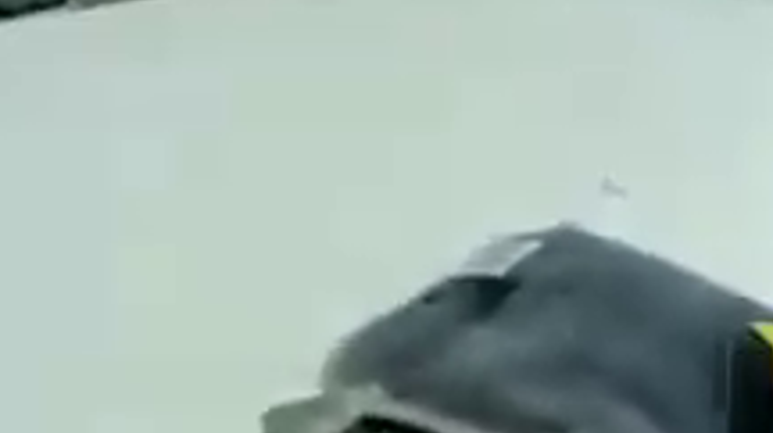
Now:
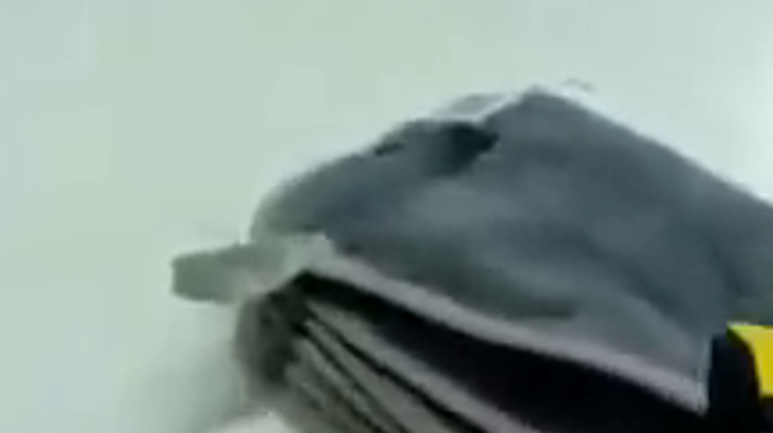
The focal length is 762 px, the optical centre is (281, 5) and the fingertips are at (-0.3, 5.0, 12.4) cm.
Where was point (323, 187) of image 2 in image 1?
[379, 340]
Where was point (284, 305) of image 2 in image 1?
out of view
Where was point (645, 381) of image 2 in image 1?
out of view
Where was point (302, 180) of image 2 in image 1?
[361, 334]
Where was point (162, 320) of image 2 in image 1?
out of view
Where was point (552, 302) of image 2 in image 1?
[558, 422]
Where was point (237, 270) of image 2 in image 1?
[316, 417]
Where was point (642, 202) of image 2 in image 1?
[639, 319]
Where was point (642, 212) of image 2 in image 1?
[639, 329]
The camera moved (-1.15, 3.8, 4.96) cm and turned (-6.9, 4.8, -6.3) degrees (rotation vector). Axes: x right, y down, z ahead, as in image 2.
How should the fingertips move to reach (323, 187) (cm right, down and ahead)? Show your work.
Same point in image 1: (379, 340)
Lens distortion: too large to triangulate
Estimated depth ≈ 23.2 cm
Right of the camera ≈ 1.3 cm
Down from the camera ≈ 5.7 cm
From the fingertips = (right, down, depth) - fingertips = (1.3, 5.7, 23.2) - (-0.3, 5.0, 12.4) = (1.6, 0.7, 10.8) cm
Between the fingers? no
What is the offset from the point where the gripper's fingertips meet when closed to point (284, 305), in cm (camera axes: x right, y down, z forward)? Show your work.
Same point in image 1: out of view, so can't triangulate
Estimated depth ≈ 20.1 cm
Right of the camera ≈ 0.1 cm
Down from the camera ≈ 8.4 cm
From the fingertips = (right, down, depth) - fingertips = (0.1, 8.4, 20.1) - (-0.3, 5.0, 12.4) = (0.4, 3.4, 7.7) cm
Between the fingers? no
